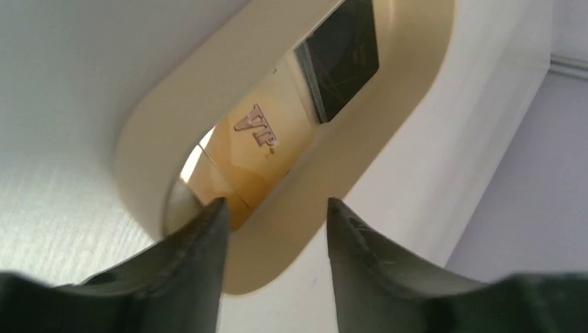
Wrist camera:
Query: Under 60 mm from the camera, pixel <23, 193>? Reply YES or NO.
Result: NO
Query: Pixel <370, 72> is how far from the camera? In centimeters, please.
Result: about 22.4 cm
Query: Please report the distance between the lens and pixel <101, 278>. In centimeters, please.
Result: about 7.3 cm
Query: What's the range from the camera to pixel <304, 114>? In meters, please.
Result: about 0.198 m
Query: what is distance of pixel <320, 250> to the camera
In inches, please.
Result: about 12.3 in
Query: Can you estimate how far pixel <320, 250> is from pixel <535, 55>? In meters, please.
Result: about 0.541 m
